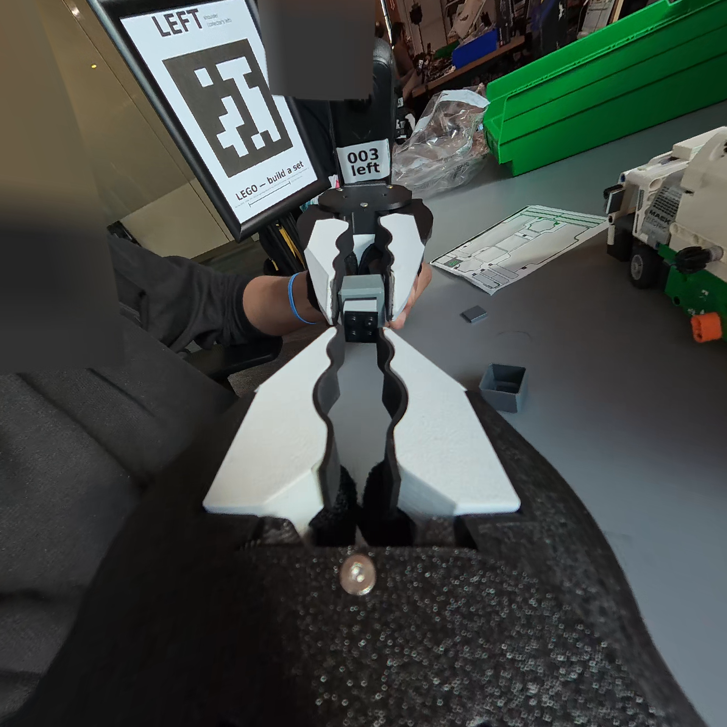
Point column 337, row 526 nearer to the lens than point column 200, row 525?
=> No.
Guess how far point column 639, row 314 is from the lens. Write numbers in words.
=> Two hundred nine millimetres.
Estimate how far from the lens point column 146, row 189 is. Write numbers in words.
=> One thousand eight hundred sixty-five millimetres.
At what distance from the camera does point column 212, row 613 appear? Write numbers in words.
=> Forty-five millimetres.
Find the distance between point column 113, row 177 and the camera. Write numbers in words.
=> One thousand seven hundred eighteen millimetres.
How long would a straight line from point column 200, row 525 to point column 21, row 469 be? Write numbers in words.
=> Two hundred fifty-seven millimetres.
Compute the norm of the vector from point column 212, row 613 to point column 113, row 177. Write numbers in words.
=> Two thousand four hundred twenty-seven millimetres.
